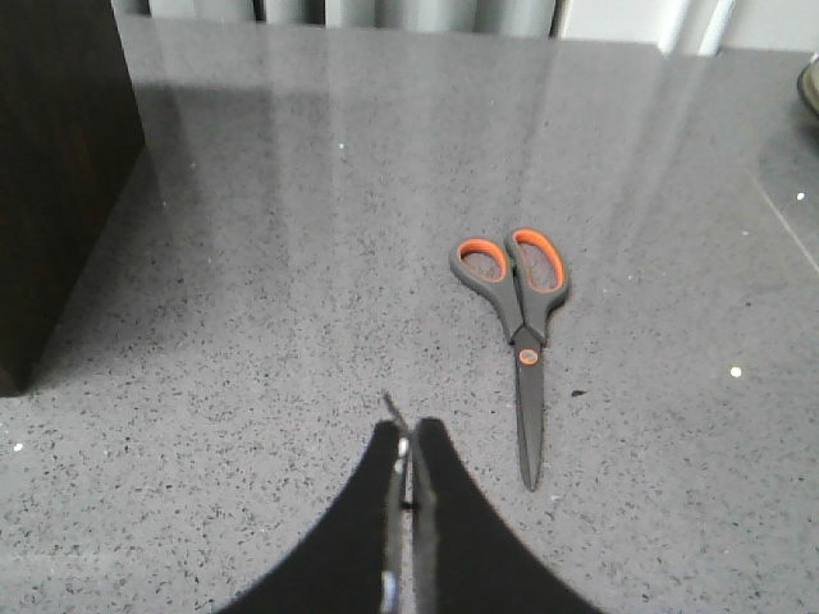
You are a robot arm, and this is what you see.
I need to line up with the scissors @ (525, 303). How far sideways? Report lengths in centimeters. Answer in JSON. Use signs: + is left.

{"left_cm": -7.1}

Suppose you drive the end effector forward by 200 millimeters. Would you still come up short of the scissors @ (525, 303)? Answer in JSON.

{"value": true}

